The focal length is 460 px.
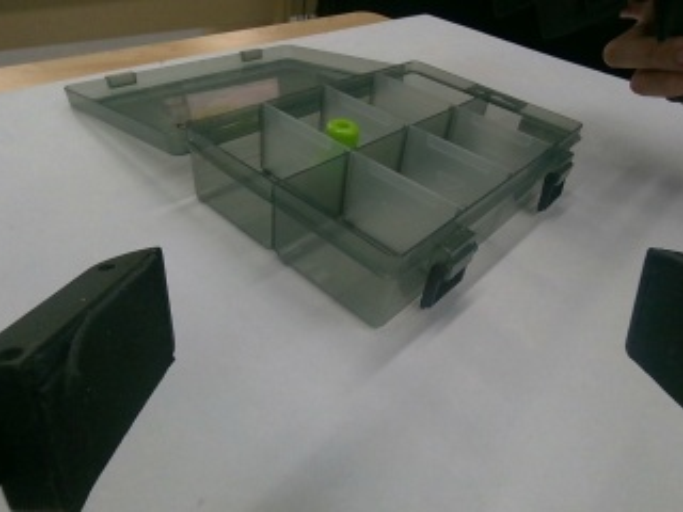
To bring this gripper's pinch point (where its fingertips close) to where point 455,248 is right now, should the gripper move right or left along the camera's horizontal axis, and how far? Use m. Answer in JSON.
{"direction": "right", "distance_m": 0.034}

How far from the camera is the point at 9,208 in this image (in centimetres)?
22.6

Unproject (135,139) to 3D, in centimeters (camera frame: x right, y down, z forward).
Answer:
(-12.7, -7.2, 28.8)

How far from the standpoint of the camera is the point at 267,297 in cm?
20.0

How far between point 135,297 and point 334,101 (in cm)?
22.9

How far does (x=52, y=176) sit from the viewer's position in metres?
0.249

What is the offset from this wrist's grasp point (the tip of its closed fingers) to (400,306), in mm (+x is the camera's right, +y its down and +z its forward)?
(13, 19, 82)

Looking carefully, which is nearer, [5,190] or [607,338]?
[607,338]

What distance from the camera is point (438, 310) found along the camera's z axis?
205 mm

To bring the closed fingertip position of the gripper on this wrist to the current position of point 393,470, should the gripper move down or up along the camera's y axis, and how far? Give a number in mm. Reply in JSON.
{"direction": "down", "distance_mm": 67}

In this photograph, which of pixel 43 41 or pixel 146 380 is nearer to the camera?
pixel 146 380

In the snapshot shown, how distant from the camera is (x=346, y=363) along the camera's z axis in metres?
0.178

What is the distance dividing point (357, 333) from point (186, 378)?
67 millimetres

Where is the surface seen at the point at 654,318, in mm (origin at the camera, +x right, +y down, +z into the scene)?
(59, 12, 86)

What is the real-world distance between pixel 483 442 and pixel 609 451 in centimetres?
4.6

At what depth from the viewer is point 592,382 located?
0.184 meters

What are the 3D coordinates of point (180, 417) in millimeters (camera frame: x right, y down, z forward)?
(-54, 54, 155)

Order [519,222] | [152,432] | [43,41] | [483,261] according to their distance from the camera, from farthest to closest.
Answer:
[43,41]
[519,222]
[483,261]
[152,432]

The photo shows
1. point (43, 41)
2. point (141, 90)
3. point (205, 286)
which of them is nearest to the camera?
point (205, 286)

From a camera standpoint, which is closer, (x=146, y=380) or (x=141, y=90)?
(x=146, y=380)

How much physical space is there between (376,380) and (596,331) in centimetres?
10.8

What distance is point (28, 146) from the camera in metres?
0.269

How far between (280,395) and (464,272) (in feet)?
0.322

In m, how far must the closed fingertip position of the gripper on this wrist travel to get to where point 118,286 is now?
0.061

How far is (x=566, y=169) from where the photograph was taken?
0.260 metres

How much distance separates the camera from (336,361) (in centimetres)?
17.9

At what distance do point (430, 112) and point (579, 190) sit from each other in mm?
113
